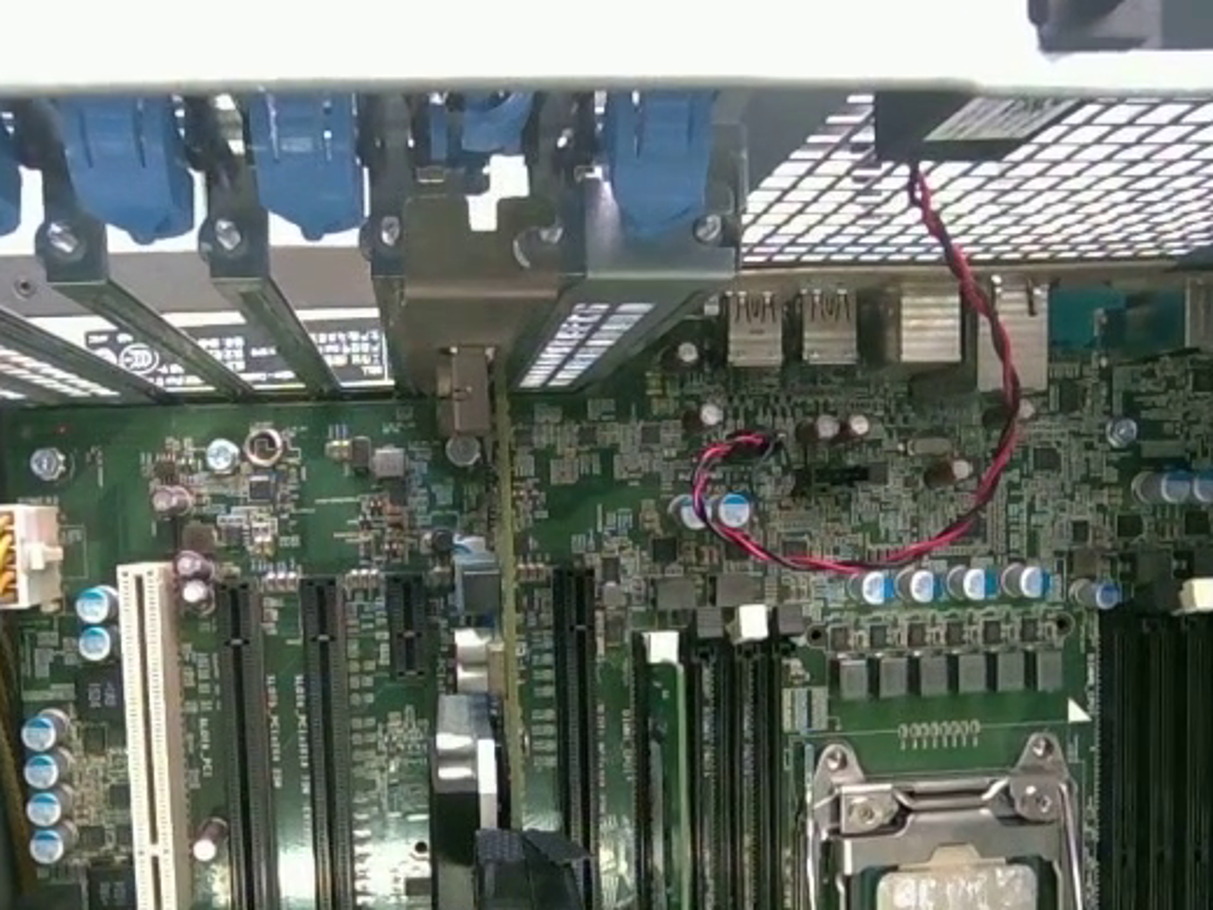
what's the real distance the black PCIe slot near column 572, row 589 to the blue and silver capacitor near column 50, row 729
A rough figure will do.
~0.13m

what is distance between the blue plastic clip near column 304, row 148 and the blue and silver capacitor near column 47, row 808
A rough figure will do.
~0.18m

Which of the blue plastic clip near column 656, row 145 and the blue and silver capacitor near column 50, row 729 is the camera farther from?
The blue and silver capacitor

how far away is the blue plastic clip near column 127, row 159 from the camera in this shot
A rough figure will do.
~0.10m

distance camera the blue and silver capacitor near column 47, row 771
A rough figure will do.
~0.22m

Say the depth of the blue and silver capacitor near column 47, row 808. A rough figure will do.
~0.22m

